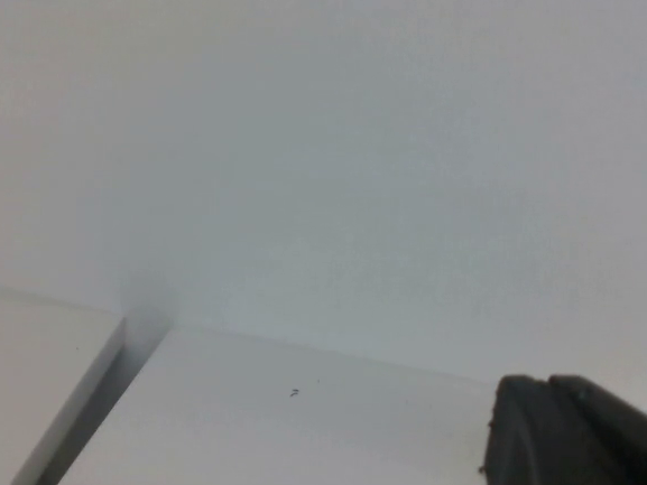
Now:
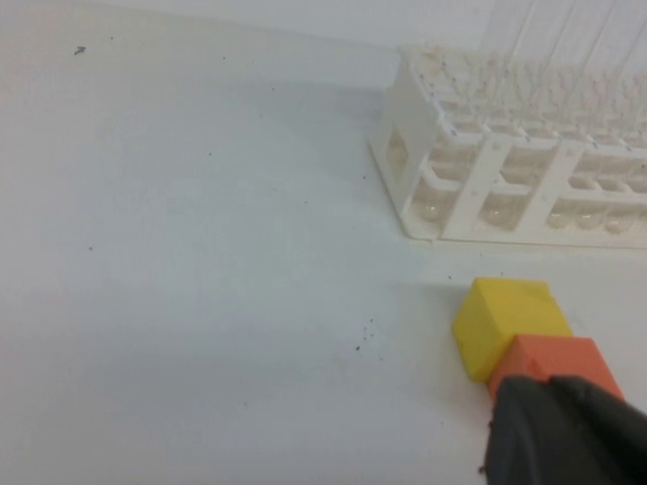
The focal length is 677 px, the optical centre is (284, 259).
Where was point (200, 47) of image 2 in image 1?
[378, 389]
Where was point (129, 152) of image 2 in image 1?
out of view
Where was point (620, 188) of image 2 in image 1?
out of view
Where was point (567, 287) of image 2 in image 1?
out of view
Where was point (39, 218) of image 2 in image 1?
out of view
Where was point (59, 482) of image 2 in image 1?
out of view
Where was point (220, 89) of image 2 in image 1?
[396, 433]
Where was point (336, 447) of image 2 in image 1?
out of view
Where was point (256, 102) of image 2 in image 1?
[428, 449]
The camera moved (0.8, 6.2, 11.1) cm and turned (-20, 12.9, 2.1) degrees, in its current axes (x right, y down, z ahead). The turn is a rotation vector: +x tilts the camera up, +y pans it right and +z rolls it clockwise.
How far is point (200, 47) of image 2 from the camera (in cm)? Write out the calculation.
Same point in image 1: (378, 389)
Lens distortion: small
Corrected for the turn = (378, 389) rotated by (20, -12.9, -2.1) degrees = (223, 148)
Parallax in y = 148 - 47 = 101 px
Pixels from centre = 148 - 259 = -111 px
Depth = (focal length * move down - pixels from centre * move ahead) / parallax = (677 * 6.2 - (-111) * 11.1) / 101 = (4197.4 - (-1232.1)) / 101 = 5429.5 / 101 = 53.8 cm
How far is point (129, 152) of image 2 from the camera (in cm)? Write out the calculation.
Same point in image 1: out of view, so can't triangulate
Depth ~ 40.8 cm
